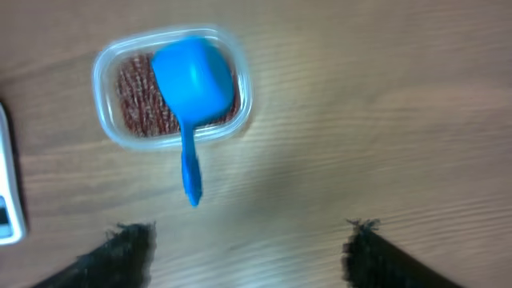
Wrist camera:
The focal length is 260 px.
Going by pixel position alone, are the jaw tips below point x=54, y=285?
no

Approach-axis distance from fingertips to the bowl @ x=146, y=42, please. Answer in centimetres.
21.7 cm

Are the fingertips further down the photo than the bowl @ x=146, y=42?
yes

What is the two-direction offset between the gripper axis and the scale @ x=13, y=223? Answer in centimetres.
left: 29.8 cm; down: 15.1 cm

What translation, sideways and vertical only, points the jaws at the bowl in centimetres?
left: 11.4 cm; up: 5.4 cm

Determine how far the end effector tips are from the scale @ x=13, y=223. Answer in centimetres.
37.7 cm

